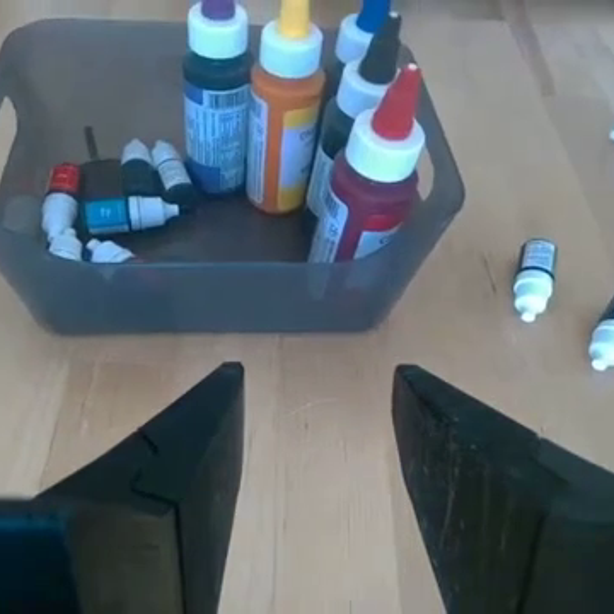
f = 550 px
The off-center distance of the tray at [202, 282] from the gripper centerline is 0.04 meters to the left.
Depth-wise, along the approach, the tray at [202, 282] lies in front of the fingers by 0.11 meters.
